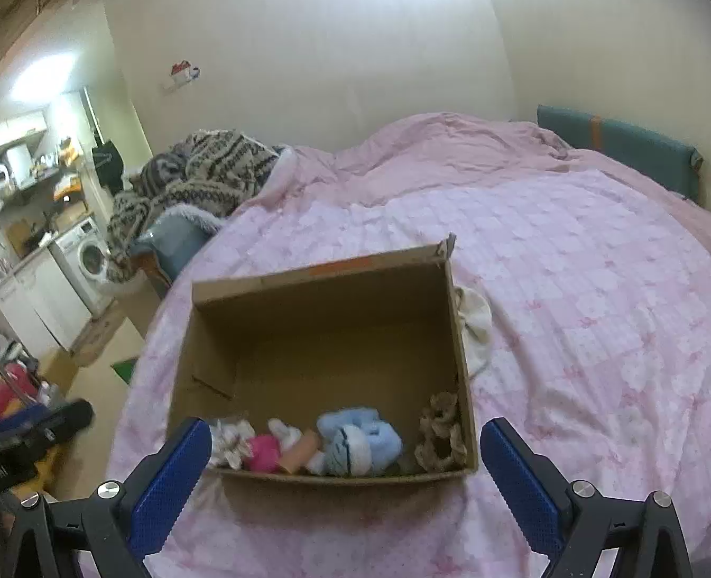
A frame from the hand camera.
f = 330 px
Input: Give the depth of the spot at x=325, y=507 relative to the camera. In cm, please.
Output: 25.9 centimeters from the camera.
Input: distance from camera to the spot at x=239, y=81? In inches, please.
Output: Around 56.1 inches.
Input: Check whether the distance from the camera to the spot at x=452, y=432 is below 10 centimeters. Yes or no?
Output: No.
